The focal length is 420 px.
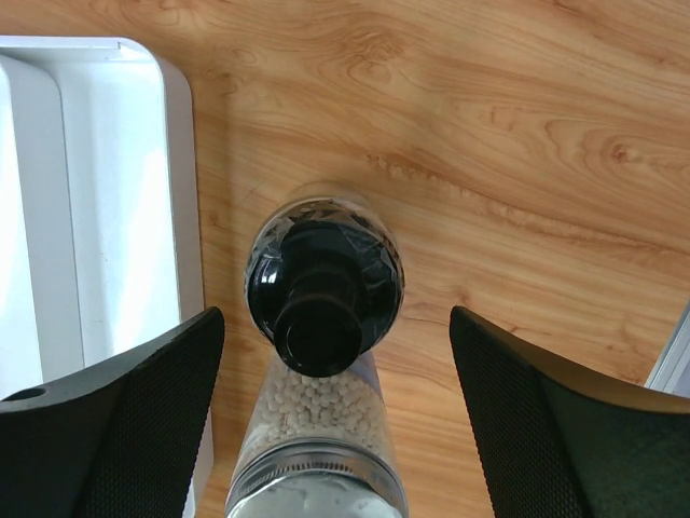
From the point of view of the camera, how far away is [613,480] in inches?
2.49

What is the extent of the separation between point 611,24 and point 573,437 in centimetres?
24.8

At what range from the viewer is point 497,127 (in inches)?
9.38

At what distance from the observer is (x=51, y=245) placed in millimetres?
225

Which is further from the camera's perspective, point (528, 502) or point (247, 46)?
point (247, 46)

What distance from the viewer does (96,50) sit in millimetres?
191

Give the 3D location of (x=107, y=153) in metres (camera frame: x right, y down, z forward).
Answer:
(-0.132, -0.058, 0.234)

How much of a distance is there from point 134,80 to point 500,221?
0.733ft

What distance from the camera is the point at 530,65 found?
9.09 inches

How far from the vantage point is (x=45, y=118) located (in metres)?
0.22

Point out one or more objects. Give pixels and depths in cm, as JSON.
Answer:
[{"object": "black-capped jar", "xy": [325, 289], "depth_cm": 11.7}, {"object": "white tray", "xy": [178, 162], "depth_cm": 21.0}]

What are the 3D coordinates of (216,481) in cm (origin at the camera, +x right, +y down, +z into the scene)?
(-8.7, 15.7, 29.0)

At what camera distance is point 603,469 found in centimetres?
6.4

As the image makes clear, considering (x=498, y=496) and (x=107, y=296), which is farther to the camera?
(x=107, y=296)

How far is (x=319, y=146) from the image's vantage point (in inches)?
9.41

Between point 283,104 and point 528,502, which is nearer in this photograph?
point 528,502

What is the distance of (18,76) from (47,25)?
0.149 ft

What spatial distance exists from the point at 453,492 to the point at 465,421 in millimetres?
58
